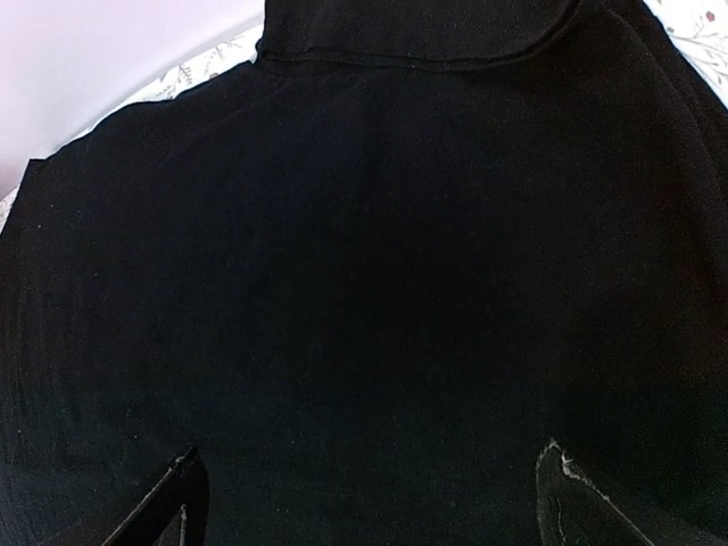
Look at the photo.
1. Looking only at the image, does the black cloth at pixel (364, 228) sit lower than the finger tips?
no
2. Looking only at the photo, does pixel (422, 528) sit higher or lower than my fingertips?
lower
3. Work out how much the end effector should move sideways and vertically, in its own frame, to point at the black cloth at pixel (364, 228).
left by 0.2 centimeters and up by 3.7 centimeters
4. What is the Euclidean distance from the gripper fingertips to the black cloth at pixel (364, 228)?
approx 9.2 centimeters
